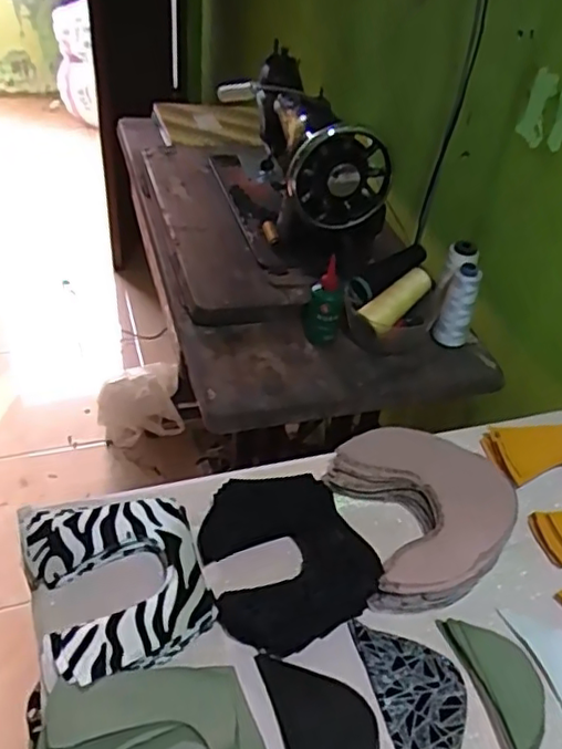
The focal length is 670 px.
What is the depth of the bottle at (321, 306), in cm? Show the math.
Endpoints: (334, 254), (314, 346)
True size ≈ 11.9 cm
Size in the image = √((334 − 314)² + (346 − 254)²) = 94 px
Distance = focal length × true size ÷ size in the image = 670 × 11.9 ÷ 94 = 84.8 cm
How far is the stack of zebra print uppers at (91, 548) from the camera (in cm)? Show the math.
Endpoints: (100, 503), (134, 670)
True size ≈ 14.3 cm
Size in the image = √((134 − 100)² + (670 − 503)²) = 170 px
Distance = focal length × true size ÷ size in the image = 670 × 14.3 ÷ 170 = 56.4 cm
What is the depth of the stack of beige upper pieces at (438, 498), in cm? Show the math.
Endpoints: (326, 484), (512, 484)
True size ≈ 18.2 cm
Size in the image = 512 − 326 = 186 px
Distance = focal length × true size ÷ size in the image = 670 × 18.2 ÷ 186 = 65.6 cm
